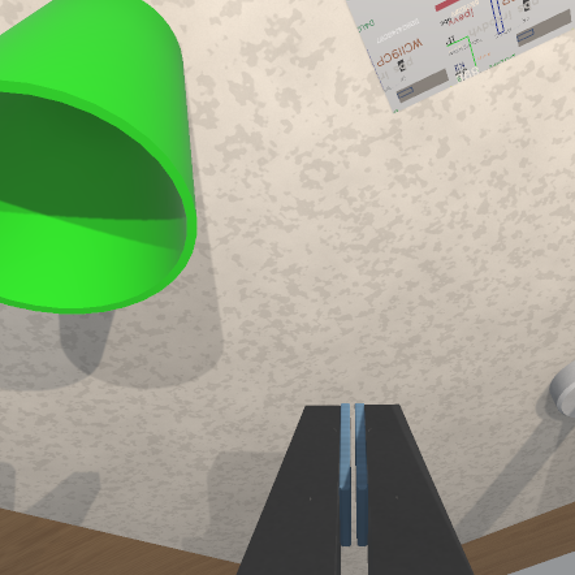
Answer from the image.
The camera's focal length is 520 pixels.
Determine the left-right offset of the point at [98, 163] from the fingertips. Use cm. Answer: 10.7 to the left
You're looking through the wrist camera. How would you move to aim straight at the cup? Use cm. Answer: 11.6 to the left, 1.2 up
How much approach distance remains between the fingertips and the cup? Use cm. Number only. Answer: 14.0
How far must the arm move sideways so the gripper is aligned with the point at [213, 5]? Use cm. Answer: 5.8 to the left
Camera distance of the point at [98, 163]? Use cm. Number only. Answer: 22.4
